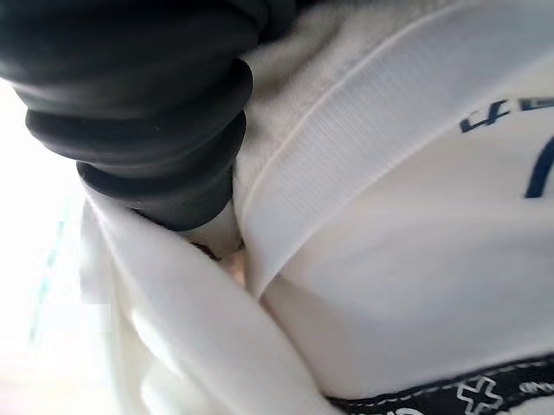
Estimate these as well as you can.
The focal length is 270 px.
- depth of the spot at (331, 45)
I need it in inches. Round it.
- 3 in
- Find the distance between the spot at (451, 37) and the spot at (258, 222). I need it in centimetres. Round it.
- 7 cm
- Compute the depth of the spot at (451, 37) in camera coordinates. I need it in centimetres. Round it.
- 6 cm
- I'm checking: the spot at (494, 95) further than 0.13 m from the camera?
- no
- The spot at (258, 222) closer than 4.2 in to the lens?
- yes
